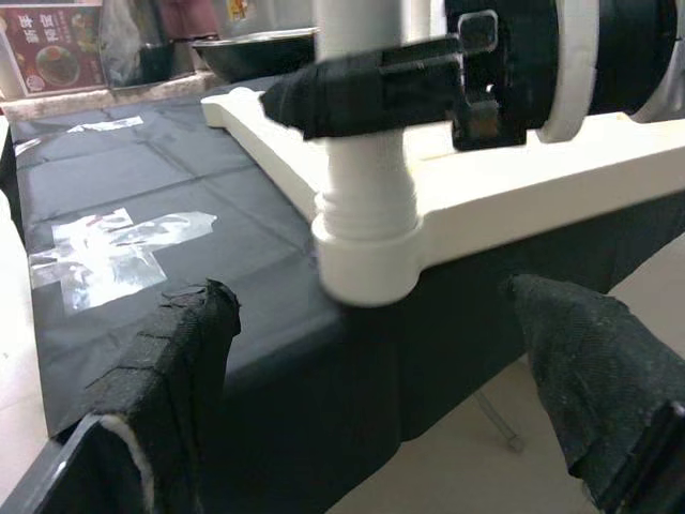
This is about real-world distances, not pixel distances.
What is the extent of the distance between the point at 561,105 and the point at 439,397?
0.204 m

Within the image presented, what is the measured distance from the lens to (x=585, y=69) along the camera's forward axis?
13.4 centimetres

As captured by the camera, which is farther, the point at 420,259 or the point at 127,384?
the point at 420,259

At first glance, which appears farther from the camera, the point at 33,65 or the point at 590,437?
the point at 33,65

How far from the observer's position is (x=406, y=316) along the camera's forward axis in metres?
0.245

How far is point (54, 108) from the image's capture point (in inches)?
42.24

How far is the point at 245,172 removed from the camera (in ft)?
1.418

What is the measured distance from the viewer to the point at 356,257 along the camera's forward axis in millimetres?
222

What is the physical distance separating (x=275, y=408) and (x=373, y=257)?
8.7cm

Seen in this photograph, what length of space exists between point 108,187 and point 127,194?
1.50 inches

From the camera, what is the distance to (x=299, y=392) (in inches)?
8.43

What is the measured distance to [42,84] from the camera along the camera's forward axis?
1067 millimetres

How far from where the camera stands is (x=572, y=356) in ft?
0.254

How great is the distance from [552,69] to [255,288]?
18.2 centimetres

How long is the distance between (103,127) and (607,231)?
26.43 inches

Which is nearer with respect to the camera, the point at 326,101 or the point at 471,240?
the point at 326,101

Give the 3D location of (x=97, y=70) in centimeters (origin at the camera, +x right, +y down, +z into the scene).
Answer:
(-65.8, -48.5, 112.8)

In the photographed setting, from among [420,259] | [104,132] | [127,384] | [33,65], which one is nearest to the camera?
[127,384]

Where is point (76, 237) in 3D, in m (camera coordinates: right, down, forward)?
(-0.206, -0.014, 0.326)

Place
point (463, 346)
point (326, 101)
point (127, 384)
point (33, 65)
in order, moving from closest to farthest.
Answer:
point (127, 384)
point (326, 101)
point (463, 346)
point (33, 65)

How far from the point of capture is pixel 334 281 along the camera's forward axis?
23.7 cm

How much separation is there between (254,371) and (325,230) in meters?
0.080

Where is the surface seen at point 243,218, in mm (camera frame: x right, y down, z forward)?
(-82, -28, 337)
